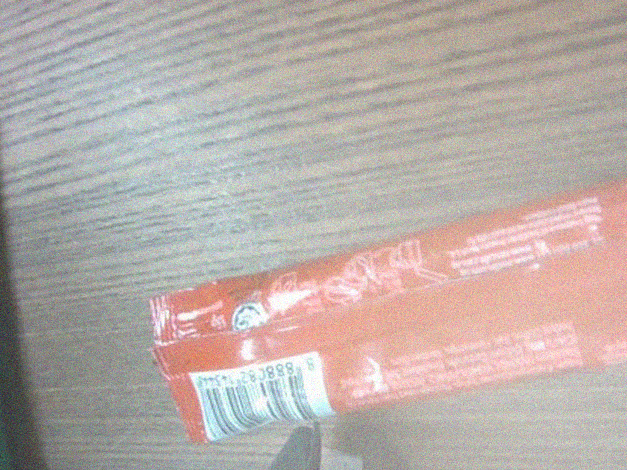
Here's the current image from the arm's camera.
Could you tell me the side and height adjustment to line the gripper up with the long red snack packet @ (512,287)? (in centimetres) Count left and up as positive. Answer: (-2.6, +3.8)
